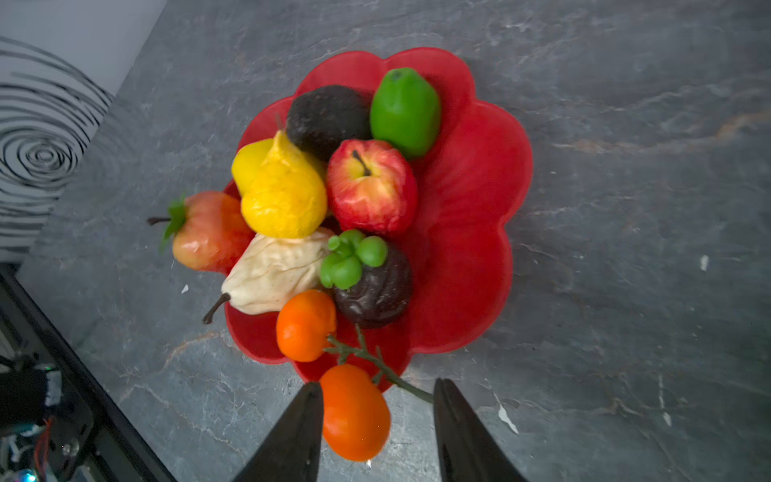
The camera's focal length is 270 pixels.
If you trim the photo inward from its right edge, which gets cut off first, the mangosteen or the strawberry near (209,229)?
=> the mangosteen
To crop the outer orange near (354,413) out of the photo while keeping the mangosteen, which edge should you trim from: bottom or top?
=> bottom
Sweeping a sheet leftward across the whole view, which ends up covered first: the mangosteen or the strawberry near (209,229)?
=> the mangosteen
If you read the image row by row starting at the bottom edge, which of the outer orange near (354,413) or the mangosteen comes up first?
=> the outer orange
